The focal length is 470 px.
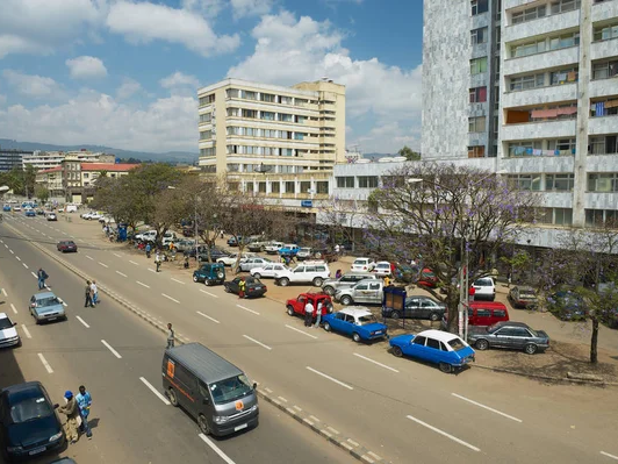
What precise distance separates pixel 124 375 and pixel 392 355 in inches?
425

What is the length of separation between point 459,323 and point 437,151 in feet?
87.4

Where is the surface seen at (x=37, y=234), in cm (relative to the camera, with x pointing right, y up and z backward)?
(-3755, -32, -6644)

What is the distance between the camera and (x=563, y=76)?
34374 mm

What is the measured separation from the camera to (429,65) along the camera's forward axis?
4487cm

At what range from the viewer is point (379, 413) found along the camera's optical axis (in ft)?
47.3

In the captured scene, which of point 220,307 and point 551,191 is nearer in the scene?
point 220,307

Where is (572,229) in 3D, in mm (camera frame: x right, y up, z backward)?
(16610, 146, -29181)

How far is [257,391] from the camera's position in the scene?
1595 centimetres

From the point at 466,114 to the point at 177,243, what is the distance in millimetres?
33578

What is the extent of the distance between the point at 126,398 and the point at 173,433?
10.2 ft

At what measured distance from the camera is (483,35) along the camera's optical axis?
40.7 m

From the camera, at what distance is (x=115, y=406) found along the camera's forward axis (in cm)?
1488

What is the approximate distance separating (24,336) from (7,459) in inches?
472

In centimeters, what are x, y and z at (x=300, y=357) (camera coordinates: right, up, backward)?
(-36, -525, -1971)

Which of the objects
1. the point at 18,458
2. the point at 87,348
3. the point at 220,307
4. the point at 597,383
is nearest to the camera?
the point at 18,458

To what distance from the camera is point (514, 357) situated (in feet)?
66.4

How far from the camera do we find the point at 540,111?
117 feet

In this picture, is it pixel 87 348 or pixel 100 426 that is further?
pixel 87 348

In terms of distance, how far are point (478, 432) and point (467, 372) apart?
5.48m

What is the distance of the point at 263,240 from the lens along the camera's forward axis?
54.1m

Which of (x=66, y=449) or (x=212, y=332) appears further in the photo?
(x=212, y=332)

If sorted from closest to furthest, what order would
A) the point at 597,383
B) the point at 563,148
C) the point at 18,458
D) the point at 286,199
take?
1. the point at 18,458
2. the point at 597,383
3. the point at 563,148
4. the point at 286,199
